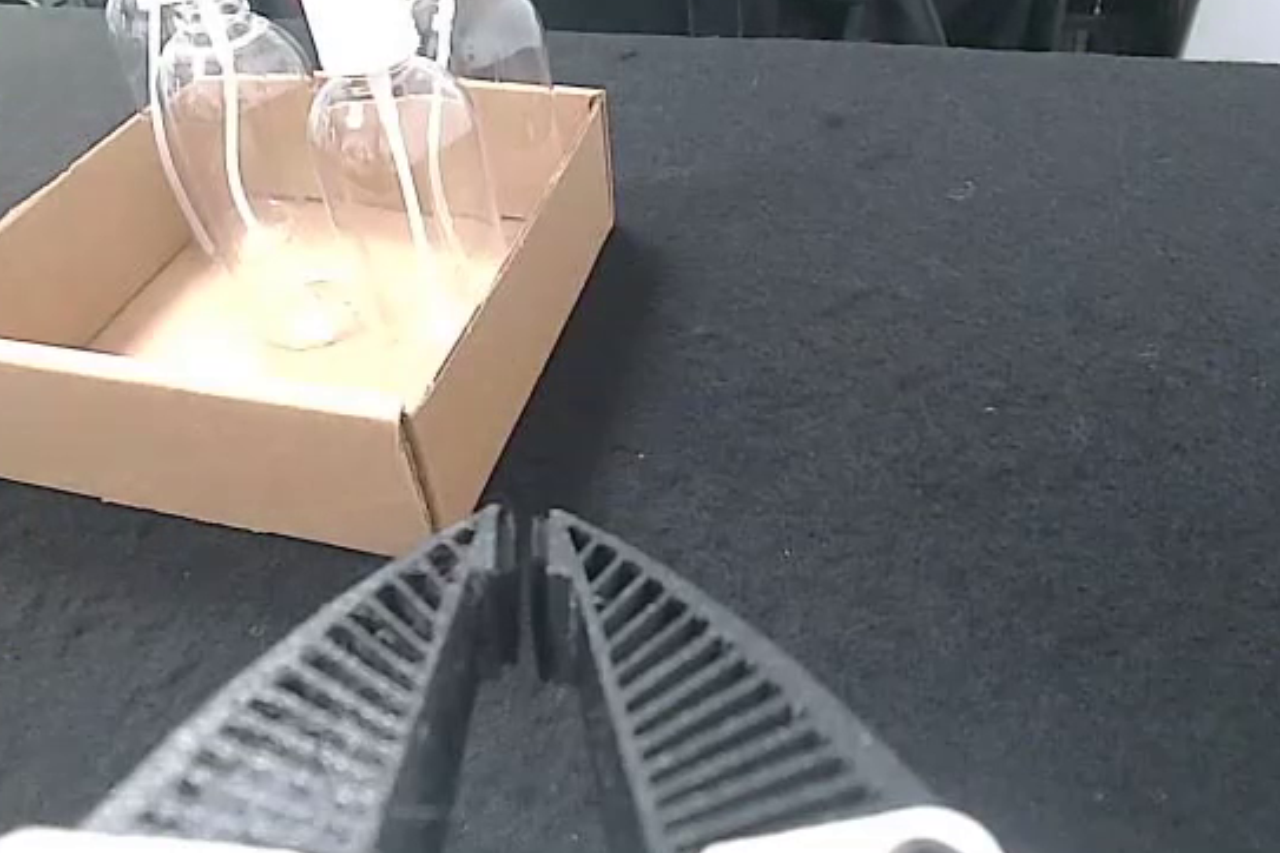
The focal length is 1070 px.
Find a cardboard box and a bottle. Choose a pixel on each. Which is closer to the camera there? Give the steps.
Cardboard box: at (83, 312), depth ~ 33.2 cm
Bottle: at (394, 135), depth ~ 25.9 cm
Compare the depths: 25.9 < 33.2
Closer: bottle
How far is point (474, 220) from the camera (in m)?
0.28
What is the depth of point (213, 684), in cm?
24.1
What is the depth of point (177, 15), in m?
0.28
